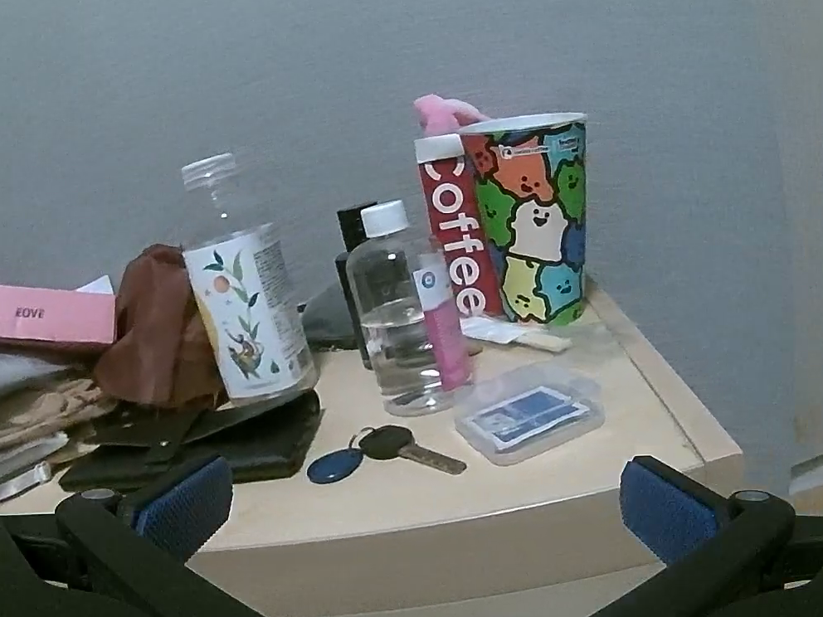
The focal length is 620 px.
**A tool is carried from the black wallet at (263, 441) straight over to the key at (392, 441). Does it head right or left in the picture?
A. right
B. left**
A

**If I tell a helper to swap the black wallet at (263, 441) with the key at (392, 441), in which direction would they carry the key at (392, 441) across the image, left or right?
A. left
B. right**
A

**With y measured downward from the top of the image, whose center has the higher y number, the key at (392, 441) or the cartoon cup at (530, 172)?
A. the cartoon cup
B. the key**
B

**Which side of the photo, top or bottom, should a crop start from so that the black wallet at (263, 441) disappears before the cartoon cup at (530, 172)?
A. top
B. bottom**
B

